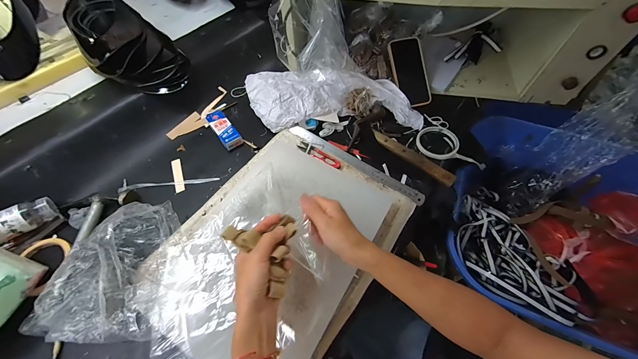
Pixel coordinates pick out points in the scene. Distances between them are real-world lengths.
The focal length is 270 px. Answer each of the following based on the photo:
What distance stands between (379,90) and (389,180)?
0.228 meters

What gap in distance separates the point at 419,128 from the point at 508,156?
14.42 inches

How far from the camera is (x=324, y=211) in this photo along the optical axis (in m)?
0.382

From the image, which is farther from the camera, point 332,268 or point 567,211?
point 567,211

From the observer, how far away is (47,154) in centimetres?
50.9

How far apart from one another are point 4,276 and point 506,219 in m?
0.964

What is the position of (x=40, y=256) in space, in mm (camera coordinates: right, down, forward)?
(-498, 138, 481)

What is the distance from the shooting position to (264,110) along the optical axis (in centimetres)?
59.3

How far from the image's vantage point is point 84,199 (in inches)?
20.45

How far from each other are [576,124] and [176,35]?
1.000 m

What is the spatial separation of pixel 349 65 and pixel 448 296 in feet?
1.660

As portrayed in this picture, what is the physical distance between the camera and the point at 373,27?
722 mm

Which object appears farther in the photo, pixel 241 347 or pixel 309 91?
pixel 309 91

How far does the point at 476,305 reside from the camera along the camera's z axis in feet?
1.093

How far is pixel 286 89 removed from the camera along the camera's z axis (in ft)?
1.952

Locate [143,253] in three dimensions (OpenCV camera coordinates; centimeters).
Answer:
(-27.3, 11.5, 41.7)

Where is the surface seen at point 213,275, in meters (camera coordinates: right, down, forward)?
(-0.159, 0.145, 0.406)

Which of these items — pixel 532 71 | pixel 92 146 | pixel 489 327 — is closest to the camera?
pixel 489 327

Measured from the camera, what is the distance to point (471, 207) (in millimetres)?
683

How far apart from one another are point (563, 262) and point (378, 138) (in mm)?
519

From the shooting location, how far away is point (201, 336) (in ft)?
1.176

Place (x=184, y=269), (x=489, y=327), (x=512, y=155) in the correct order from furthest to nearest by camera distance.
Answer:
(x=512, y=155) > (x=184, y=269) > (x=489, y=327)
